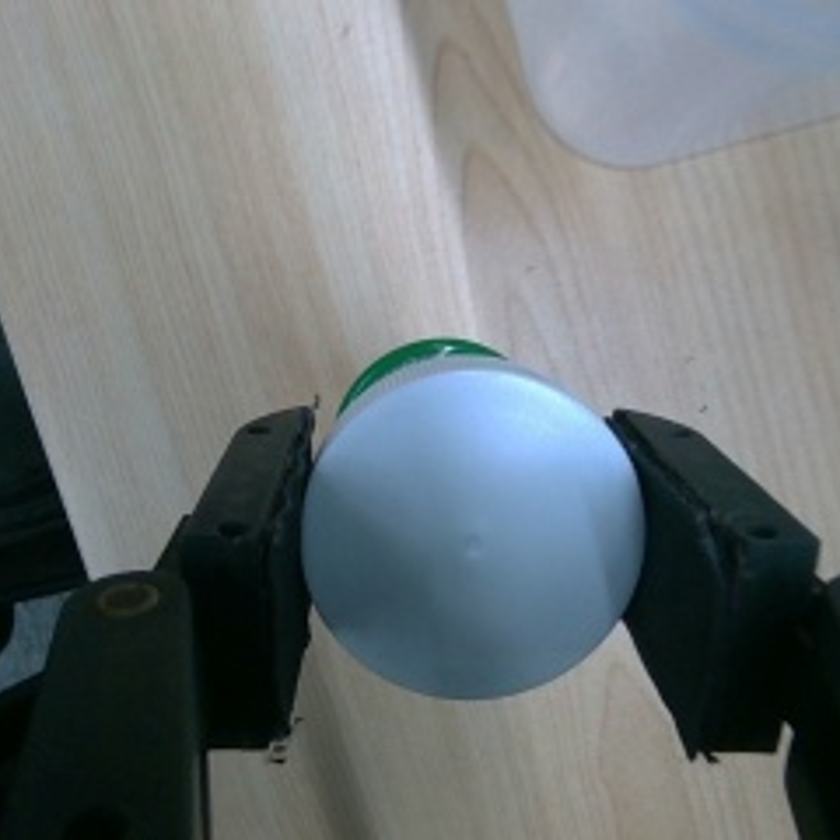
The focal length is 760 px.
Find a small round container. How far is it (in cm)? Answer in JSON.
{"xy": [474, 498], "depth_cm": 8.5}
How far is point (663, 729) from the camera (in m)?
0.217
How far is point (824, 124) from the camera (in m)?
0.201
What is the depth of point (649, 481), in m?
0.087
